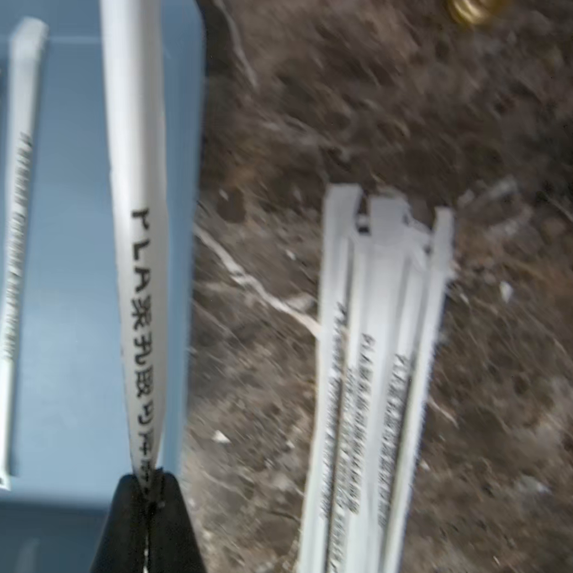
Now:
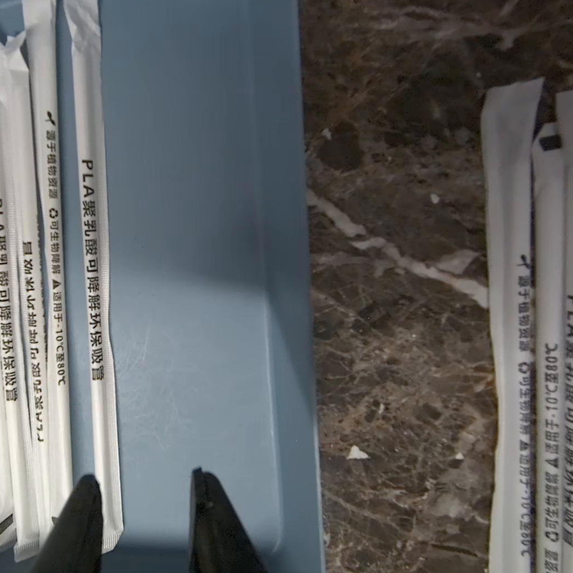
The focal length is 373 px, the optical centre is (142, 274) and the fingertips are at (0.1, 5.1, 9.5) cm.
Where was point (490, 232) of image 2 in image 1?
[323, 284]
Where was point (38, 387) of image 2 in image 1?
out of view
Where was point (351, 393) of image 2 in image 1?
[221, 390]
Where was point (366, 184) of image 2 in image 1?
[246, 235]
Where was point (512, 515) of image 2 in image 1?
[318, 488]
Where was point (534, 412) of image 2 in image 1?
[337, 414]
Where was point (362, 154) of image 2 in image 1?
[245, 213]
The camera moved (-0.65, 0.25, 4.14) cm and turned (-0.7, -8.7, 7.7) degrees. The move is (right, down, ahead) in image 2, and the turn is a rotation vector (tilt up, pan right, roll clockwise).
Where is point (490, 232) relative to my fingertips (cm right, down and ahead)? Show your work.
Same point in image 1: (323, 284)
Lens distortion: small
With the camera's turn undone = (323, 284) rotated by (0.7, 8.7, -7.7) degrees = (398, 250)
Shift in x = 398 - 490 = -92 px
Pixels from centre = 398 - 142 = 256 px
Depth = (focal length * move right - pixels from centre * move ahead) / shift = (373 * (-0.65) - 256 * 4.14) / (-92) = (-242.45 - 1059.84) / (-92) = -1302.29 / (-92) = 14.2 cm
Right of the camera: about 13.4 cm
Down from the camera: about -1.5 cm
Offset = (right, down, depth) - fingertips = (13.4, -1.5, 14.2) - (0.1, 5.1, 9.5) = (13.3, -6.6, 4.7) cm
Between the fingers? no
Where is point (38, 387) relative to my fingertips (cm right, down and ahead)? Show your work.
Same point in image 1: out of view, so can't triangulate
Estimated depth: about 17.5 cm
Right of the camera: about -4.9 cm
Down from the camera: about 4.9 cm
Offset = (right, down, depth) - fingertips = (-4.9, 4.9, 17.5) - (0.1, 5.1, 9.5) = (-5.0, -0.2, 8.0) cm
Between the fingers? no
